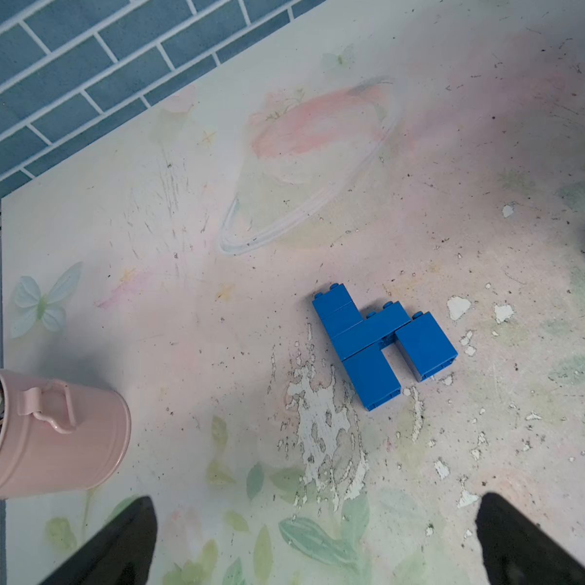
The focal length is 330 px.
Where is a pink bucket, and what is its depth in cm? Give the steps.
Position in the image: (65, 433)
Endpoints: (4, 370), (24, 496)
Span in pixels = √((24 − 4)² + (496 − 370)²) = 128 px
Real span ≈ 9.3 cm
Distance from the camera = focal length × real span ÷ span in pixels = 330 × 9.3 ÷ 128 = 24.0 cm
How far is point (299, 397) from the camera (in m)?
0.294
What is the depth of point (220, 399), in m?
0.312
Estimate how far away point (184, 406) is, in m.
0.319
